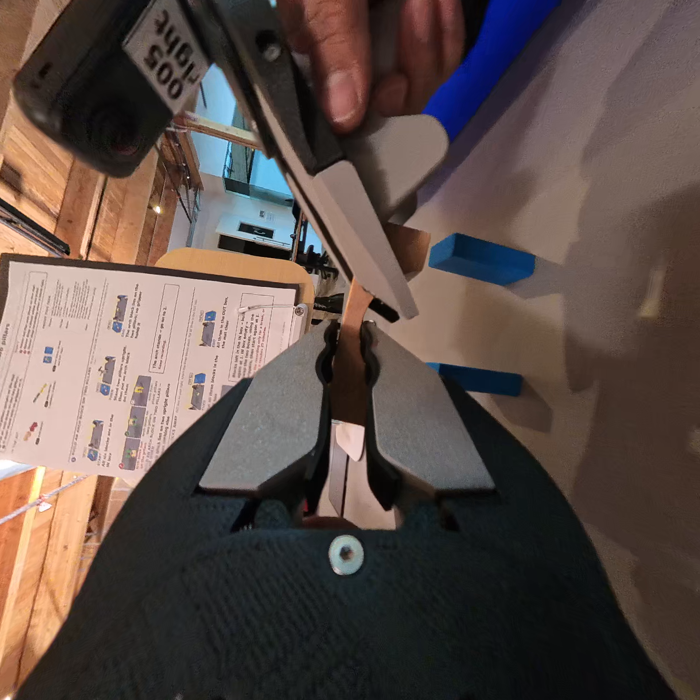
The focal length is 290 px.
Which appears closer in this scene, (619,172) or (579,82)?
(619,172)

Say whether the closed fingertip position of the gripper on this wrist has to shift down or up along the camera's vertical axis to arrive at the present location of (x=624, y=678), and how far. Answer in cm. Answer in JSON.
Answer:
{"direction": "down", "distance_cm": 6.0}

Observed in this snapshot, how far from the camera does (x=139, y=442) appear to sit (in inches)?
15.74

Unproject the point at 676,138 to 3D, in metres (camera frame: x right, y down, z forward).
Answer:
(0.144, -0.093, 0.129)

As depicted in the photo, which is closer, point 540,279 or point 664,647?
point 664,647

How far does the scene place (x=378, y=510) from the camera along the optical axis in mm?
363

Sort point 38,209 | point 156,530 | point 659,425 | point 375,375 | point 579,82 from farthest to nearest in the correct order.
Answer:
1. point 38,209
2. point 579,82
3. point 659,425
4. point 375,375
5. point 156,530

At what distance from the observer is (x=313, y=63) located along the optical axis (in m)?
0.107

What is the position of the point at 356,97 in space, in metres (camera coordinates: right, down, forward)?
(0.002, -0.091, 0.105)

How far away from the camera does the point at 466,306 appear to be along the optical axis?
0.254 metres

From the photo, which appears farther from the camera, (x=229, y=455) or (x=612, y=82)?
(x=612, y=82)

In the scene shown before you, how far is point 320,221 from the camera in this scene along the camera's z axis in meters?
0.155

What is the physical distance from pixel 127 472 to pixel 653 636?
506mm

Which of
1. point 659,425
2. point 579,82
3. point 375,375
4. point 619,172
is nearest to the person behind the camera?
point 375,375

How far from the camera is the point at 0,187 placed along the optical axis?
2661 millimetres

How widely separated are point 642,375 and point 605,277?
52mm

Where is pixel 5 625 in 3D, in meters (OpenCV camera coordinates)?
(-3.507, 2.799, 2.988)

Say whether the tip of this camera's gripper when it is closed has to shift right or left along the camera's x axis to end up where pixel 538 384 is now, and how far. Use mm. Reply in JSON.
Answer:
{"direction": "right", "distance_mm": 115}

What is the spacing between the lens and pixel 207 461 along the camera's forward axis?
0.069 m

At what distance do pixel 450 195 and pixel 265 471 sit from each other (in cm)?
32.9

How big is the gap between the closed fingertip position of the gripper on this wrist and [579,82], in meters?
0.206

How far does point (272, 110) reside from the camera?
0.101m

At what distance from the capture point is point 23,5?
2.423 metres

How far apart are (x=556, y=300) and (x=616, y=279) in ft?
0.102

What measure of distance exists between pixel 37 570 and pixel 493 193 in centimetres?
602.9

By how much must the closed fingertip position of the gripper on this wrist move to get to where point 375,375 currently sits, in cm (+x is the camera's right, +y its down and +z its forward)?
(0.9, 2.3, -5.2)

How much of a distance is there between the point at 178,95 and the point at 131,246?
583.3 cm
